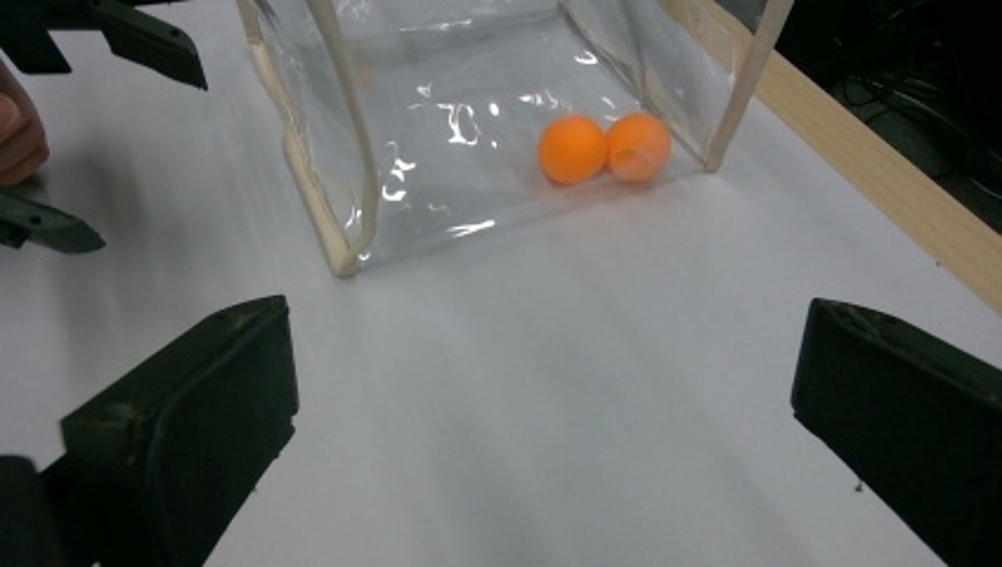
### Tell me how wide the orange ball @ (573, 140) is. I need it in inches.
1.4in.

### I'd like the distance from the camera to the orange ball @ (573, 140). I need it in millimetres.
289mm.

